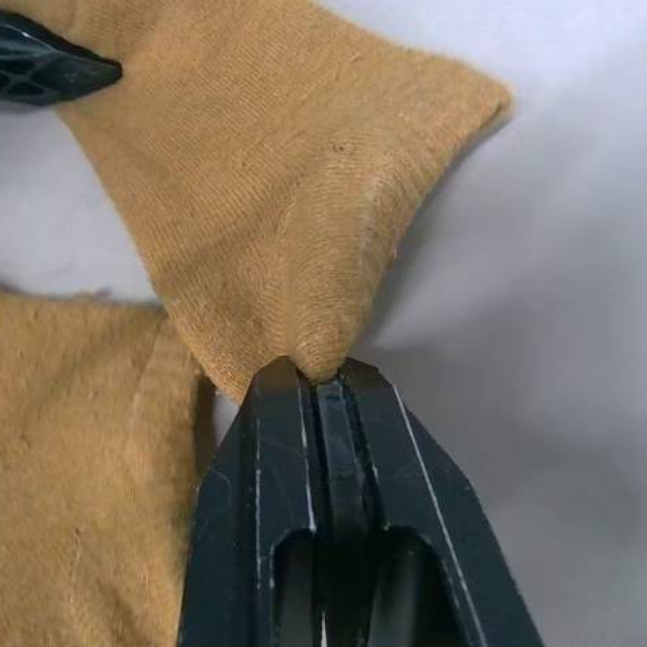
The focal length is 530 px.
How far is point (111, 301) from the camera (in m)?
0.131
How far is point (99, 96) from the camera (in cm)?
16.1
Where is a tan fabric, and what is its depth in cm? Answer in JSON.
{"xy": [268, 144], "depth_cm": 11.9}
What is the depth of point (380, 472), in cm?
6.3
